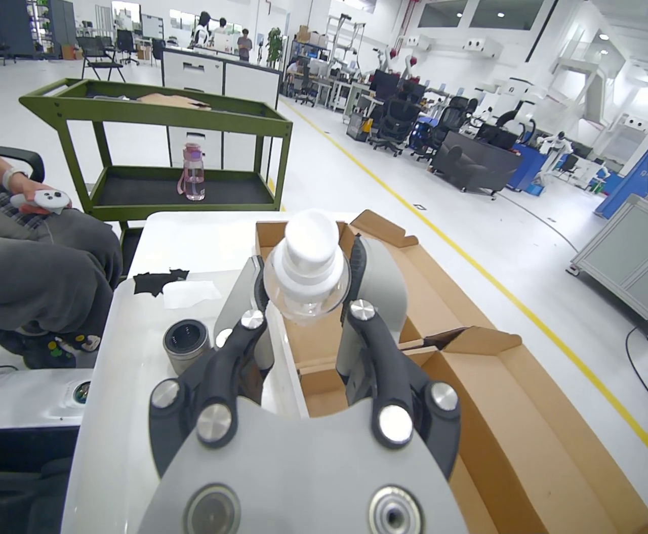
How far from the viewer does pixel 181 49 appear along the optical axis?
4.387 ft

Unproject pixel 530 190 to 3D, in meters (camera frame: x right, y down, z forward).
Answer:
(4.006, -1.242, 4.279)

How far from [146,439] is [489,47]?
756.4 cm

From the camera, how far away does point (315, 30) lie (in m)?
5.531

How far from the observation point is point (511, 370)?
43.1 centimetres

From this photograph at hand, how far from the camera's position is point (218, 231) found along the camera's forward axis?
57.8cm

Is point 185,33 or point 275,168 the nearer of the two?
point 275,168

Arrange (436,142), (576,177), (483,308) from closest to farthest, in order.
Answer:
(483,308)
(436,142)
(576,177)

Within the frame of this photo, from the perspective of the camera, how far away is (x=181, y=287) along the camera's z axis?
33.3 cm

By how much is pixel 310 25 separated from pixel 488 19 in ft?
13.075

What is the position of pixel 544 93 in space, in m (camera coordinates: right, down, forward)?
(2.888, -2.064, 2.762)

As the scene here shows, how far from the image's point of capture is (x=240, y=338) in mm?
82

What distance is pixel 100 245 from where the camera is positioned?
0.624 metres

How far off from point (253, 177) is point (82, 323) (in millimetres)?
907

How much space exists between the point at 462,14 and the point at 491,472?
26.646 feet

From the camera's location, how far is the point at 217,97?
0.937 m

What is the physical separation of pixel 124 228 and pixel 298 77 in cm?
610.3

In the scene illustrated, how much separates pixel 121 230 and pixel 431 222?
7.581ft

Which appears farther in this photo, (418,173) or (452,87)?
(452,87)

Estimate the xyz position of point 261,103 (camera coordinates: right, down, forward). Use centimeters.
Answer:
(-23.2, -64.8, 100.4)

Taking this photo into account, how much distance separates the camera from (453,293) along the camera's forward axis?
570 mm

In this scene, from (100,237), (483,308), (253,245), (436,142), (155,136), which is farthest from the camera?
(436,142)

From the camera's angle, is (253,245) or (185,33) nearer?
(253,245)
